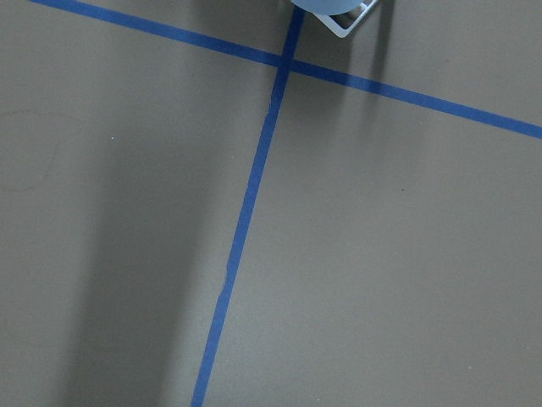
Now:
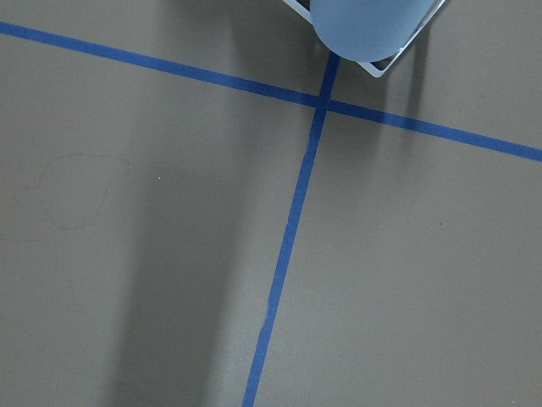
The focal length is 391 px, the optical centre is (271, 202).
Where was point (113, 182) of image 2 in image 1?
[64, 142]
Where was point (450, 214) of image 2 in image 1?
[412, 180]
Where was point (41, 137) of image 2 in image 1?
out of view
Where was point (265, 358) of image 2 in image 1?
[223, 325]
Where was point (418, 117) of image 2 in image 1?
[383, 80]
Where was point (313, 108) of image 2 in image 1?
[276, 68]
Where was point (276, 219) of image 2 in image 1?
[236, 183]
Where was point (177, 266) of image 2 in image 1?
[132, 231]
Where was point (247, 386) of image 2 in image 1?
[205, 353]
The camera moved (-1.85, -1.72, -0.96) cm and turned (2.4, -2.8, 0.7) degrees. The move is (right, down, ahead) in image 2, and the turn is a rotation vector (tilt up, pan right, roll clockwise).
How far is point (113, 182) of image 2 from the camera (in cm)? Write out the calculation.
Match in image 1: (64, 142)
Lens distortion: small
Without the rotation = (64, 142) rotated by (-2.4, 2.8, -0.7) degrees = (88, 162)
Shift in x = 88 - 113 = -25 px
Pixels from centre = 88 - 271 = -183 px
Depth = (focal length · move right - pixels from centre · move ahead) / shift = (391 · (-1.85) - (-183) · (-0.96)) / (-25) = (-723.35 - 175.68) / (-25) = -899.03 / (-25) = 36.0 cm
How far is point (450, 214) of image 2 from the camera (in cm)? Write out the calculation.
Match in image 1: (412, 180)
Lens distortion: small
Without the rotation = (412, 180) rotated by (-2.4, 2.8, -0.7) degrees = (434, 194)
Shift in y = 194 - 214 = -20 px
Pixels from centre = 194 - 202 = -8 px
Depth = (focal length · move down - pixels from centre · move ahead) / shift = (391 · (-1.72) - (-8) · (-0.96)) / (-20) = (-672.52 - 7.68) / (-20) = -680.2 / (-20) = 34.0 cm
